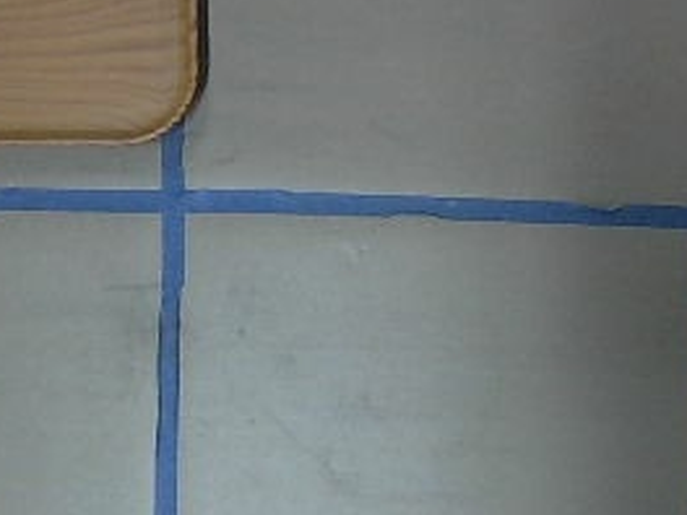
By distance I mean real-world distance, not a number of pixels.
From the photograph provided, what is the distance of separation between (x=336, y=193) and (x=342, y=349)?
6.9cm

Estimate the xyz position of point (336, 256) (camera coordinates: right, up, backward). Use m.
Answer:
(-0.003, 0.000, -0.533)

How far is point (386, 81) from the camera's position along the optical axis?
20.84 inches

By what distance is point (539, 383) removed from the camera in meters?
0.526

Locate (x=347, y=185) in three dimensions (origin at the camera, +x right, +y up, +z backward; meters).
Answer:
(0.002, 0.031, -0.532)

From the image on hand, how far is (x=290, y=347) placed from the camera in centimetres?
53.5

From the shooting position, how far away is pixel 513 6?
1.719 ft

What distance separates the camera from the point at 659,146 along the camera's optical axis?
1.705 ft

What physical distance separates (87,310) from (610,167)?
23.9cm

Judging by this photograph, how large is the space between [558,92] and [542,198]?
46 mm

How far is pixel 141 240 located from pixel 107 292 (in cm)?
2.8

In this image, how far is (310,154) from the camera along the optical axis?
1.748 feet

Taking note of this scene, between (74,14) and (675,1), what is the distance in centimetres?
25.9

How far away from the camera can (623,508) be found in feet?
1.716

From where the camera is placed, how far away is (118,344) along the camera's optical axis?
0.542m

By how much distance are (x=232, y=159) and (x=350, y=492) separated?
15.7 cm

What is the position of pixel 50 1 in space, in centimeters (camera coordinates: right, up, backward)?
(-12.7, 11.1, -53.9)

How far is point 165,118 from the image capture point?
0.532m
